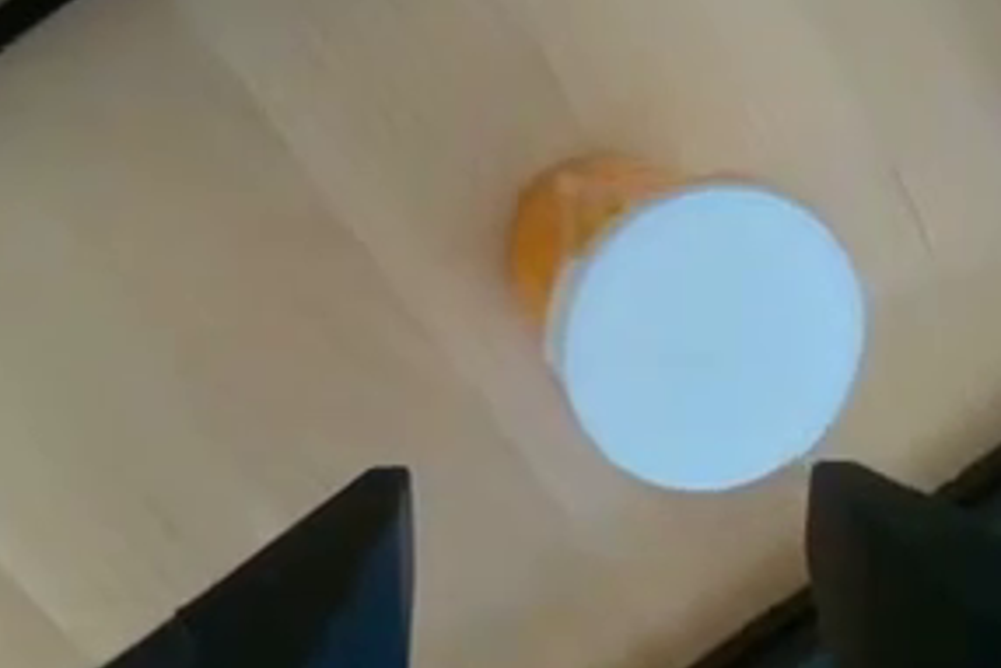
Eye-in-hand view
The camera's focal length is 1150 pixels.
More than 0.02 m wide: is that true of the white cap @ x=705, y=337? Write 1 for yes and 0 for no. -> 1
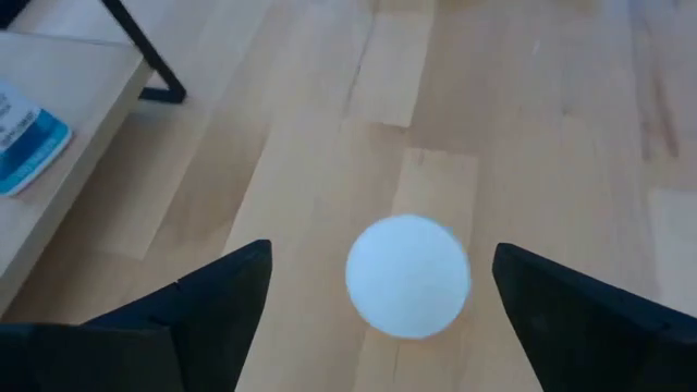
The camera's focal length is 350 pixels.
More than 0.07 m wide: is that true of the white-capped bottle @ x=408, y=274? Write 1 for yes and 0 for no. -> 0
